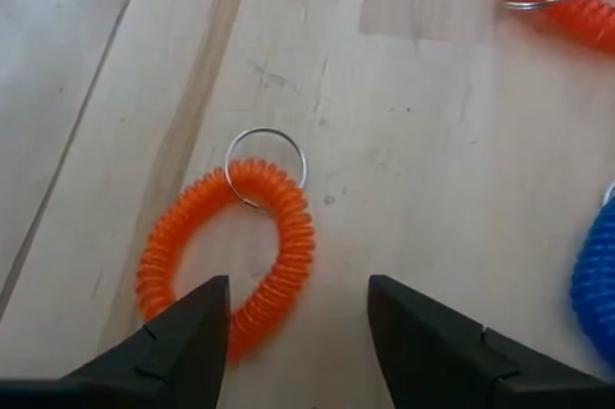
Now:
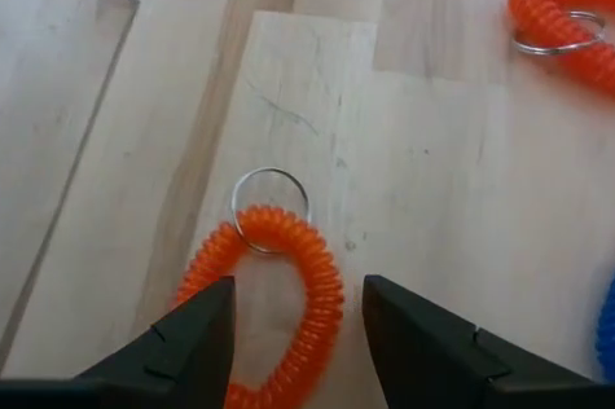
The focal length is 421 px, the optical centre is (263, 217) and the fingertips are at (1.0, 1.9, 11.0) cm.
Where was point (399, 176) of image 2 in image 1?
[380, 134]
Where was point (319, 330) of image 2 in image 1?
[288, 274]
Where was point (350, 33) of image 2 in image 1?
out of view
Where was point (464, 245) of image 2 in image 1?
[442, 198]
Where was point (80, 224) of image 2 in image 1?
[77, 184]
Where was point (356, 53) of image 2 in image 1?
[343, 18]
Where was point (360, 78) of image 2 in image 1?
[346, 42]
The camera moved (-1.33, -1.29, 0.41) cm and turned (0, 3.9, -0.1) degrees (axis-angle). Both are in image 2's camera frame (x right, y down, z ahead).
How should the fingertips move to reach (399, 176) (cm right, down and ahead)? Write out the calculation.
Match in image 1: (380, 134)
Lens distortion: small
Without the rotation = (380, 134) rotated by (0, -3.9, 0.1) degrees = (350, 136)
Shift in x = 350 − 399 = -49 px
Pixels from centre = 350 − 263 = 87 px
Depth = (focal length × move right − pixels from centre × move ahead) ÷ shift = (421 × (-1.33) − 87 × 0.41) ÷ (-49) = (-559.93 − 35.67) ÷ (-49) = -595.6 ÷ (-49) = 12.2 cm
Right of the camera = (x − centre x) × depth ÷ focal length = (399 − 263) × 12.2 ÷ 421 = 3.9 cm
Down from the camera = (y − centre y) × depth ÷ focal length = (176 − 217) × 12.2 ÷ 421 = -1.2 cm
From the fingertips = (right, down, depth) − fingertips = (3.9, -1.2, 12.2) − (1.0, 1.9, 11.0) = (2.9, -3.1, 1.2) cm
Between the fingers? no
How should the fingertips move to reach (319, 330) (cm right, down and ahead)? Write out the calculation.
Match in image 1: (288, 274)
Lens distortion: small
Without the rotation = (288, 274) rotated by (0, -3.9, 0.1) degrees = (259, 274)
Shift in x = 259 − 319 = -60 px
Pixels from centre = 259 − 263 = -4 px
Depth = (focal length × move right − pixels from centre × move ahead) ÷ shift = (421 × (-1.33) − (-4) × 0.41) ÷ (-60) = (-559.93 − (-1.64)) ÷ (-60) = -558.29 ÷ (-60) = 9.3 cm
Right of the camera = (x − centre x) × depth ÷ focal length = (319 − 263) × 9.3 ÷ 421 = 1.2 cm
Down from the camera = (y − centre y) × depth ÷ focal length = (330 − 217) × 9.3 ÷ 421 = 2.5 cm
From the fingertips = (right, down, depth) − fingertips = (1.2, 2.5, 9.3) − (1.0, 1.9, 11.0) = (0.2, 0.6, -1.7) cm
Between the fingers? yes
